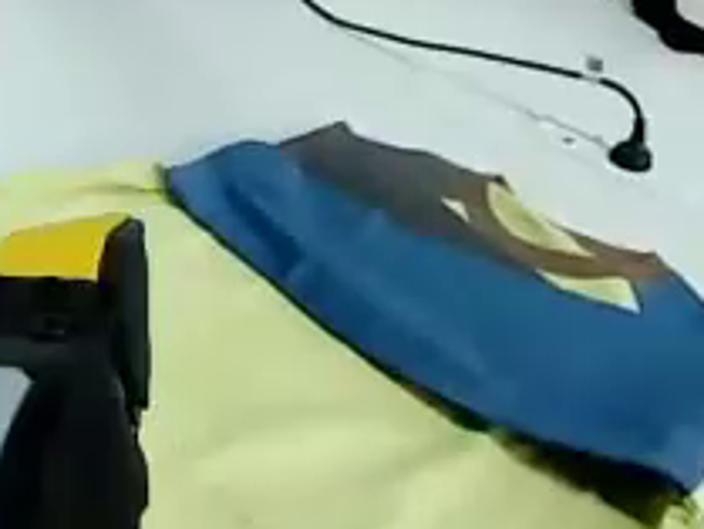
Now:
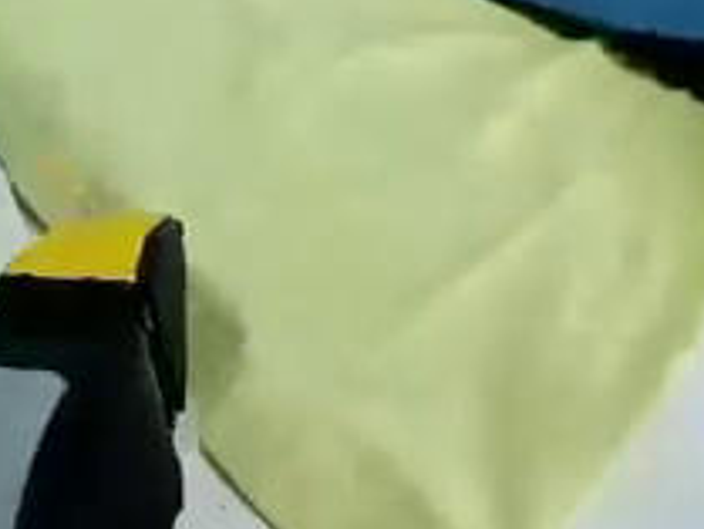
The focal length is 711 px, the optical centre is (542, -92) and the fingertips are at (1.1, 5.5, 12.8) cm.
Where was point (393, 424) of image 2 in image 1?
out of view
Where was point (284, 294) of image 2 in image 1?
out of view
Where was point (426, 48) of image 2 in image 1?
[302, 445]
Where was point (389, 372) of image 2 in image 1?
out of view
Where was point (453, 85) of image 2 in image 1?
[332, 499]
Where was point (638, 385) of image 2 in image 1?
out of view
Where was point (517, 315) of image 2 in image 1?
out of view
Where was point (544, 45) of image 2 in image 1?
[434, 439]
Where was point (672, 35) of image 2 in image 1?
[577, 445]
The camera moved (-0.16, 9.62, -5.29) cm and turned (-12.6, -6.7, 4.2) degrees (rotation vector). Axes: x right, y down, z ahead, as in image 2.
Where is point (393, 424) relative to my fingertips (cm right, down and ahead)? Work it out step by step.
Match in image 1: out of view, so can't triangulate
Depth by eye ≈ 13.2 cm
Right of the camera ≈ -3.5 cm
Down from the camera ≈ 12.2 cm
From the fingertips = (right, down, depth) − fingertips = (-3.5, 12.2, 13.2) − (1.1, 5.5, 12.8) = (-4.6, 6.7, 0.4) cm
Is that point where the fingertips would close? no
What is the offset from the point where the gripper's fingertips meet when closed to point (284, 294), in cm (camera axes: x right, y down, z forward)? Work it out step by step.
Match in image 1: out of view, so can't triangulate
Depth by eye ≈ 16.3 cm
Right of the camera ≈ -7.0 cm
Down from the camera ≈ 10.5 cm
From the fingertips = (right, down, depth) − fingertips = (-7.0, 10.5, 16.3) − (1.1, 5.5, 12.8) = (-8.1, 5.0, 3.5) cm
Is that point where the fingertips would close? no
